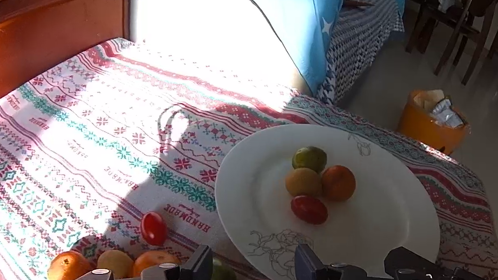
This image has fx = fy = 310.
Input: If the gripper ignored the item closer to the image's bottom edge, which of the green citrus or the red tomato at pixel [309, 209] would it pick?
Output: The green citrus.
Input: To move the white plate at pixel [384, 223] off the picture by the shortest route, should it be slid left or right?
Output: Right.
